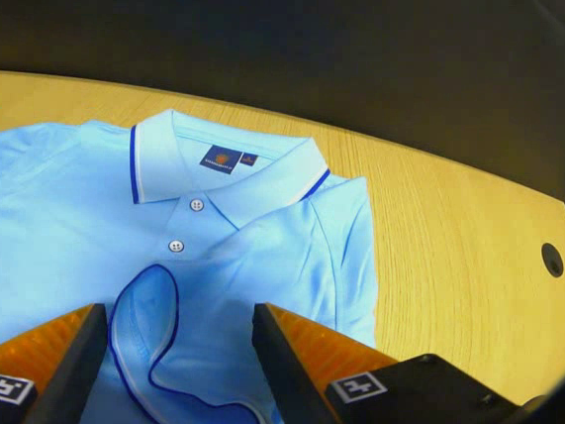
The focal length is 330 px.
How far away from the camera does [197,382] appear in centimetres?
13.6

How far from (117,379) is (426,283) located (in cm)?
21.7

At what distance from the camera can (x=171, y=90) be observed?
0.30m

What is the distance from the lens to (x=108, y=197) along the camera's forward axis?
20.1 centimetres

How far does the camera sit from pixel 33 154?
200 millimetres

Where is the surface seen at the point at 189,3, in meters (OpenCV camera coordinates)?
(-0.061, -0.189, 0.197)

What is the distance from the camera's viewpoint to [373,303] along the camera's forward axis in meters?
0.20

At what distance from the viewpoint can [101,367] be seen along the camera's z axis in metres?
0.12

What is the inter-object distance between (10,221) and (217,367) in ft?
0.56

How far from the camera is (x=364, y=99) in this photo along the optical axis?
286 millimetres

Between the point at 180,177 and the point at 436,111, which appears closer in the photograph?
the point at 180,177

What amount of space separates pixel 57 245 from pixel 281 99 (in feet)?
0.82

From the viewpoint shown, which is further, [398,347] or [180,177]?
[180,177]

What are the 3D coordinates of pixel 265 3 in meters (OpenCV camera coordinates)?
(0.001, -0.178, 0.198)

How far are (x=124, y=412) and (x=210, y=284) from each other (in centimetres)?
9.5

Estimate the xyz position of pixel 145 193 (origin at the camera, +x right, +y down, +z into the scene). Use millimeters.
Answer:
(-97, -14, 213)

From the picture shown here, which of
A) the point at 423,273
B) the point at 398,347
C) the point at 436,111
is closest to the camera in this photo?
the point at 398,347

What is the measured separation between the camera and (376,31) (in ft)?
0.69

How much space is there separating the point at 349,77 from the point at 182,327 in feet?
0.85

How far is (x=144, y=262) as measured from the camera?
0.18 m

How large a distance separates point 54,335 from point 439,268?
0.26 meters

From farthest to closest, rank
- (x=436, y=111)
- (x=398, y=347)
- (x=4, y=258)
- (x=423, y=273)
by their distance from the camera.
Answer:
(x=436, y=111)
(x=423, y=273)
(x=398, y=347)
(x=4, y=258)
